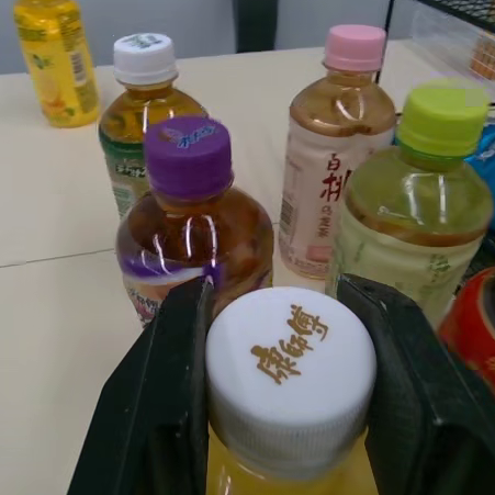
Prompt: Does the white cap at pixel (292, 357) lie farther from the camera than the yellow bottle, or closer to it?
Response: closer

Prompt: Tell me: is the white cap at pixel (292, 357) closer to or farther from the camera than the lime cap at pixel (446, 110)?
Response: closer

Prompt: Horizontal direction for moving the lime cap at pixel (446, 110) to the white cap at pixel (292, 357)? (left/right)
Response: left

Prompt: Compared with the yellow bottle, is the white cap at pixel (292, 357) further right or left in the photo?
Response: right

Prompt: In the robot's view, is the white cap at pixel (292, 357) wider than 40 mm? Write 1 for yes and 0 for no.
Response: 0

